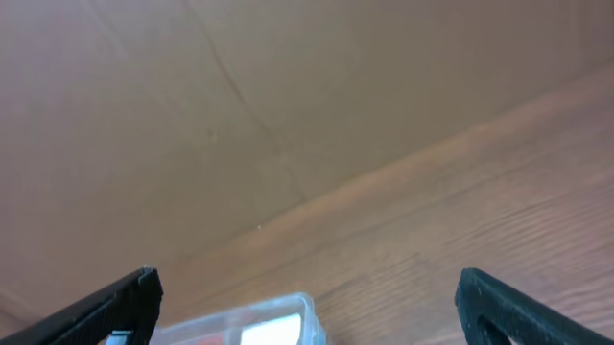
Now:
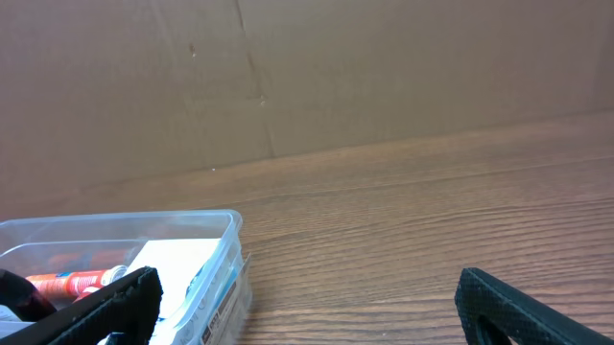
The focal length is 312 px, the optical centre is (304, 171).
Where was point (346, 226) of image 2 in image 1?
[393, 261]
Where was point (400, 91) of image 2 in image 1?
[401, 114]
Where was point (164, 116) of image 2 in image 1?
[204, 197]
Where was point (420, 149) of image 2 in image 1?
[435, 160]
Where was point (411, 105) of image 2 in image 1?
[414, 123]
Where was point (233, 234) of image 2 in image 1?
[311, 315]
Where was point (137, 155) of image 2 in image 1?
[191, 235]
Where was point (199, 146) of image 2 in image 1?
[240, 212]
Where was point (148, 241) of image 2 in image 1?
[243, 331]
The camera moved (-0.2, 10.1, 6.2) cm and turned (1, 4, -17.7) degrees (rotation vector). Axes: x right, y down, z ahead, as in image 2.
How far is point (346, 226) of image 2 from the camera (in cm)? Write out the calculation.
Match in image 1: (393, 261)
Lens distortion: small
Without the rotation = (393, 261) rotated by (-1, -4, 17.7) degrees = (339, 285)
Disparity in y = 285 − 226 = 59 px
Pixels from centre = 285 − 171 = 114 px
Depth = (focal length × move down − pixels from centre × move ahead) / disparity = (312 × 10.1 − 114 × 6.2) / 59 = (3151.2 − 706.8) / 59 = 2444.4 / 59 = 41.4 cm
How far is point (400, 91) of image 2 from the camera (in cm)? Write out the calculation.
Match in image 1: (401, 114)
Lens distortion: small
Without the rotation = (401, 114) rotated by (-1, -4, 17.7) degrees = (389, 149)
Disparity in y = 149 − 91 = 58 px
Pixels from centre = 149 − 171 = -22 px
Depth = (focal length × move down − pixels from centre × move ahead) / disparity = (312 × 10.1 − (-22) × 6.2) / 58 = (3151.2 − (-136.4)) / 58 = 3287.6 / 58 = 56.7 cm
